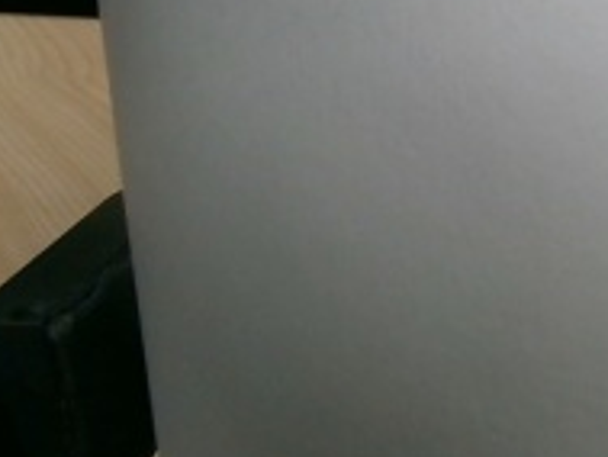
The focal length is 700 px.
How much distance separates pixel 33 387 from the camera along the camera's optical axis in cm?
7.2

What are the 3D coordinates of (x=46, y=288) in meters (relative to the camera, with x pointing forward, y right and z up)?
(0.075, -0.024, -0.006)

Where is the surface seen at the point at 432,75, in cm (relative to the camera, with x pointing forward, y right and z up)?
(4.9, 0.9, 1.1)

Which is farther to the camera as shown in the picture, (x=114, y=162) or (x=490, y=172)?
(x=114, y=162)

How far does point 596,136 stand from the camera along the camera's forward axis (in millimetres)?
46

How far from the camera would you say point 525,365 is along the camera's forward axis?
0.05 m

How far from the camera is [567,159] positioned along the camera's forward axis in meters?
0.05

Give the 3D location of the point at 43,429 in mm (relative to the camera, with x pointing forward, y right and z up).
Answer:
(74, -24, -19)

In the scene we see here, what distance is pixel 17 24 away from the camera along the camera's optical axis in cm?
48.4

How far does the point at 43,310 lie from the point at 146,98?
23 mm

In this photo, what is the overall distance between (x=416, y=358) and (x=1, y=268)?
0.28 m

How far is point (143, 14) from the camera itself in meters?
0.06

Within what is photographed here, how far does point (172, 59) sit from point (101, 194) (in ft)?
1.01

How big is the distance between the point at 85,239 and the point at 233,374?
0.03m

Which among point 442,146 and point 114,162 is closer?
point 442,146

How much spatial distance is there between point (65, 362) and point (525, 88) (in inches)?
1.93

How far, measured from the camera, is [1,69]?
0.43 metres

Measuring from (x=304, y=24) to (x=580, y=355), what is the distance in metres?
0.03

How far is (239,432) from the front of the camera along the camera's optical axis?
6.0 cm

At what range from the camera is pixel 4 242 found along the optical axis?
0.31 m

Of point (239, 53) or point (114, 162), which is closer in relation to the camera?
point (239, 53)
